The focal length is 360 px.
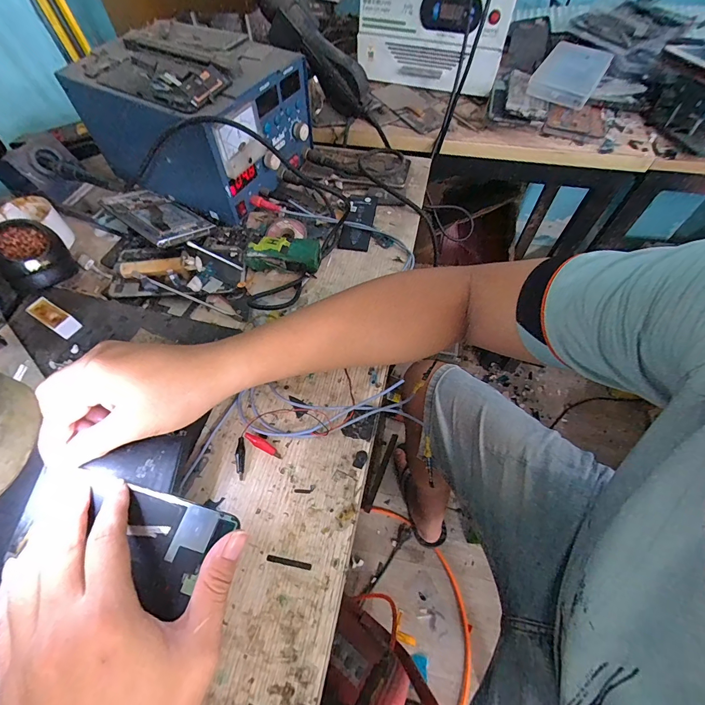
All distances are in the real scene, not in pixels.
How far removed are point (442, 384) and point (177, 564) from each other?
1.534ft

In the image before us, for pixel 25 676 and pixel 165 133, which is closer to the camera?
pixel 25 676

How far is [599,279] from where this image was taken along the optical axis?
0.269 m

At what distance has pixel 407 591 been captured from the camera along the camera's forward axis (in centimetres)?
90.1

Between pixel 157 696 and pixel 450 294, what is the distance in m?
0.347

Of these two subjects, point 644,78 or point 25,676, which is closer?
point 25,676

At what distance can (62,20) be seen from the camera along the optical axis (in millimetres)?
485

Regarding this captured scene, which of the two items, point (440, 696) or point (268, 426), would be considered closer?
point (268, 426)

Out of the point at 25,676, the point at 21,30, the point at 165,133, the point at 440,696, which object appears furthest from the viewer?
the point at 440,696

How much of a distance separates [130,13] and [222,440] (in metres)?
0.699

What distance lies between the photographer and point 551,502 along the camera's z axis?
1.617 feet

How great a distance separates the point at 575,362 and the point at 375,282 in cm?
18.6

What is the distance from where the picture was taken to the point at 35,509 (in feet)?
0.894

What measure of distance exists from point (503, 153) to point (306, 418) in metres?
0.555

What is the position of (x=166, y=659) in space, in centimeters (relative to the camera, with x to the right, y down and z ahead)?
(-10.6, 17.5, 20.6)

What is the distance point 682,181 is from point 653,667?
69.5cm

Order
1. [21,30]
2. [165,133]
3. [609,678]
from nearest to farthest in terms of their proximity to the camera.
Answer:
[609,678] < [165,133] < [21,30]

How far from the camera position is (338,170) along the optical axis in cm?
51.7

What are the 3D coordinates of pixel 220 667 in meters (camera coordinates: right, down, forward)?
(-0.094, 0.225, 0.257)

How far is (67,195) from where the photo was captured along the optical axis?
486mm

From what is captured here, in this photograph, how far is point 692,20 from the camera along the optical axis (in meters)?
0.628

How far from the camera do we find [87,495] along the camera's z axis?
0.272 metres

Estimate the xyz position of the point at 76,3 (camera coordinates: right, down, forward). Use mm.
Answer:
(-474, -598, 618)
